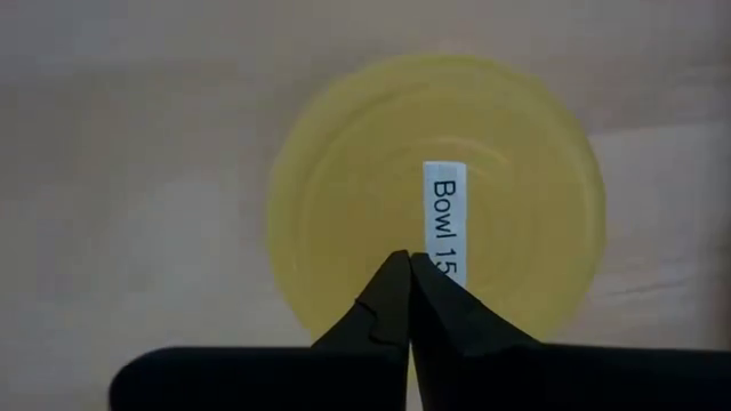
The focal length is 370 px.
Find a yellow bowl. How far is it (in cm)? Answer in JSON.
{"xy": [427, 107], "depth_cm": 13.3}
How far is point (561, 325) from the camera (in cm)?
16.0
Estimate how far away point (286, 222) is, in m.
0.142
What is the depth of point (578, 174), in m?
0.142
